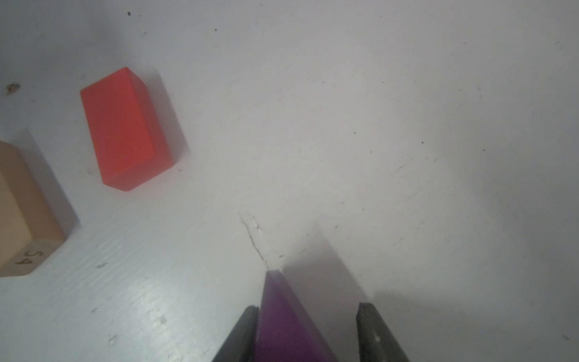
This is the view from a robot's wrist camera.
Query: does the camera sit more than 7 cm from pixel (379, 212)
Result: yes
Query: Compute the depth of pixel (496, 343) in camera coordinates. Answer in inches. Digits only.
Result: 3.7
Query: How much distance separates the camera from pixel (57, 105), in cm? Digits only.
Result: 13.4
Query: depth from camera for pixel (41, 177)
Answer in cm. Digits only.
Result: 12.2
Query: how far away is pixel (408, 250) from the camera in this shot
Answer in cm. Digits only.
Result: 10.4
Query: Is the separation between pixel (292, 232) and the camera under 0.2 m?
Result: yes
